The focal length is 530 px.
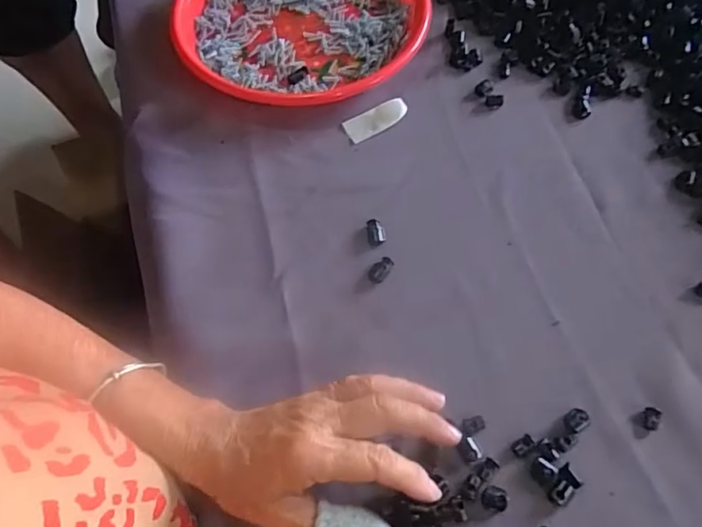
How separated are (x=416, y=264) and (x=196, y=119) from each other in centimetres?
23.7

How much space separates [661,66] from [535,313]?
0.274 meters

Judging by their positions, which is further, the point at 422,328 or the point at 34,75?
the point at 34,75

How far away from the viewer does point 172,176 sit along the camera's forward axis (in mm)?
447

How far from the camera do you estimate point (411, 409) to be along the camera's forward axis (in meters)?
0.307

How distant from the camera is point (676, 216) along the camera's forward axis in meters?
0.419

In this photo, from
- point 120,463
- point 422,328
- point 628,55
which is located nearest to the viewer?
point 120,463

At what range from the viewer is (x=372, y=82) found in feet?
1.529

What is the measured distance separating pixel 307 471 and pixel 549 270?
0.758ft

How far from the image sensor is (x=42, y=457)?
225 mm

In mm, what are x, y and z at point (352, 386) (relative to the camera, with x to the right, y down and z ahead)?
(1, 74, 319)

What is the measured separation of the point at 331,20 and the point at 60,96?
0.647m

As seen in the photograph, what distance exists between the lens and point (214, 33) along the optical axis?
52.0cm

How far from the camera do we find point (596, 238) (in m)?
0.410

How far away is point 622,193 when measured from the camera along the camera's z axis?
43.0cm

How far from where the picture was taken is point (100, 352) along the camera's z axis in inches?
12.76

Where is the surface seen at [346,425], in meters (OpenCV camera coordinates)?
(-0.003, 0.092, 0.302)

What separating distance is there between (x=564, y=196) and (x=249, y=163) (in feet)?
0.854

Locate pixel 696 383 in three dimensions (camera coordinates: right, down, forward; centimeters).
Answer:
(22.9, 8.0, 35.5)

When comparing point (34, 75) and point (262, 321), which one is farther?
point (34, 75)

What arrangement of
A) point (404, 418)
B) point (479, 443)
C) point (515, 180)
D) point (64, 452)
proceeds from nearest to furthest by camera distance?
point (64, 452) < point (404, 418) < point (479, 443) < point (515, 180)

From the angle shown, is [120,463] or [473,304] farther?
[473,304]

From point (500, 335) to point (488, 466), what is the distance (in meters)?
0.089
